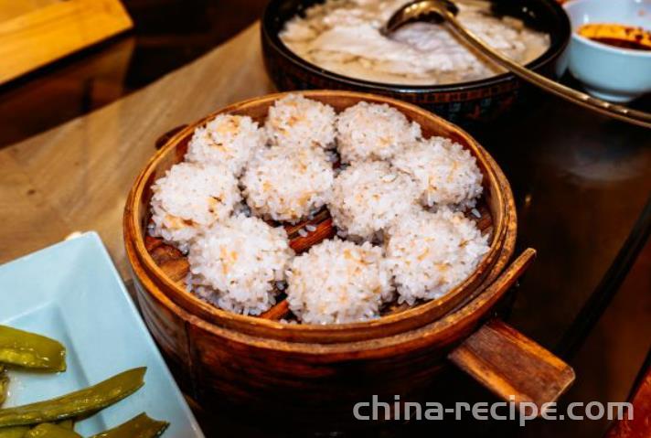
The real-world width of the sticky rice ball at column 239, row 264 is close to 0.053m.
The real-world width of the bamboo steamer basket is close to 0.215m.
